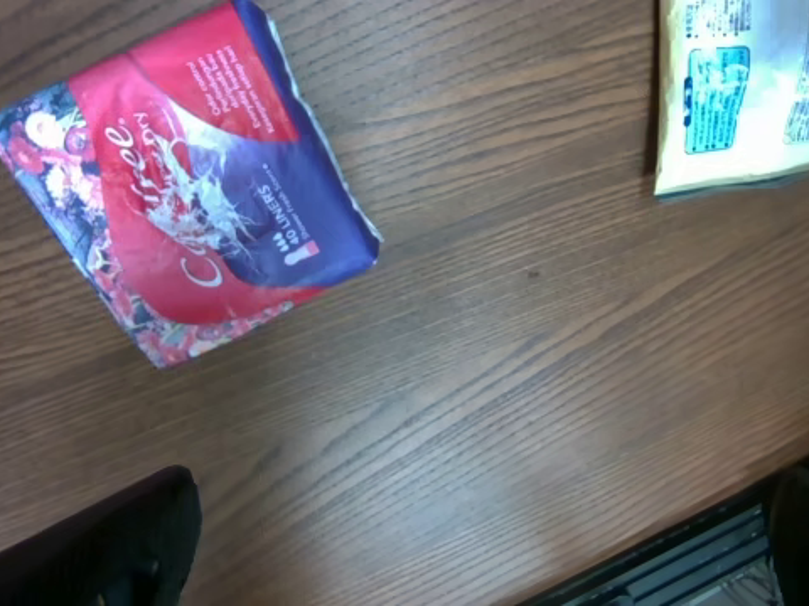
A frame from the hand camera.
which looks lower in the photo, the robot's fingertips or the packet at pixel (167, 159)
The robot's fingertips

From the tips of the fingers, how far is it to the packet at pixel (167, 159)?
About 21.0 cm

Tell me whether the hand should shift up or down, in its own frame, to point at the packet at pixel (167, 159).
Up

